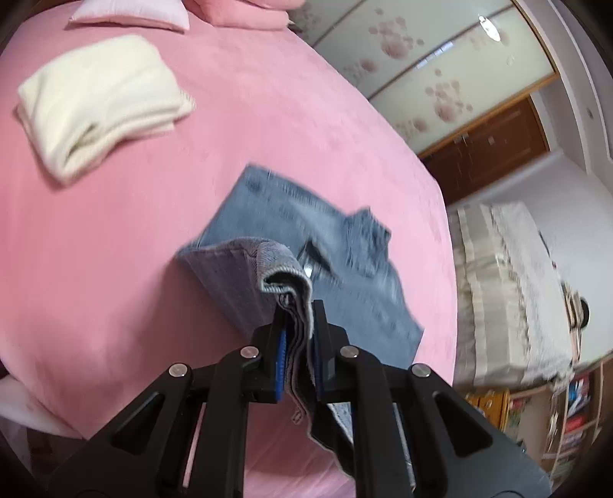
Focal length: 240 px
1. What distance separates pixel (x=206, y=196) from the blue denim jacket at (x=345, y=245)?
32.5 cm.
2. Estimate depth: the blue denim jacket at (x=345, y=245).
54.6 cm.
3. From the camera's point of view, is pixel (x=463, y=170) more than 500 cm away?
No.
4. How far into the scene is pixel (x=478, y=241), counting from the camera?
169.3 cm.
